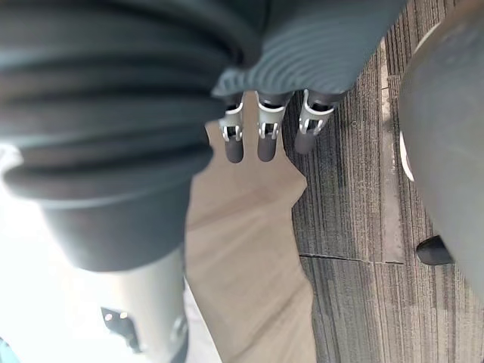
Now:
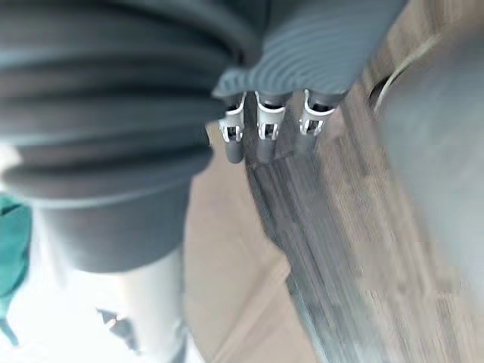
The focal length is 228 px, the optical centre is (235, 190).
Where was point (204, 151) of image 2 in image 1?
on the gripper
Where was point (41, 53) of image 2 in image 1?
on the gripper
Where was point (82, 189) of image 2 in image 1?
on the gripper
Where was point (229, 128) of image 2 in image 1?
on the gripper
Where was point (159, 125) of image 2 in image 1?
on the gripper
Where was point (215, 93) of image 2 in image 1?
on the gripper
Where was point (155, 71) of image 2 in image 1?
on the gripper
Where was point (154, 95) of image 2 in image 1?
on the gripper
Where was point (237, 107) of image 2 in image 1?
on the gripper
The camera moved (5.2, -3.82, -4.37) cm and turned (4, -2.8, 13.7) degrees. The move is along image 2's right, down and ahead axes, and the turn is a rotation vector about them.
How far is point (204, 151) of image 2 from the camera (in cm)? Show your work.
In image 1: it moves with the camera, so can't triangulate
Depth ≈ 6.8 cm
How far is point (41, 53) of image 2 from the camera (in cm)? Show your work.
In image 1: it moves with the camera, so can't triangulate
Depth ≈ 4.1 cm
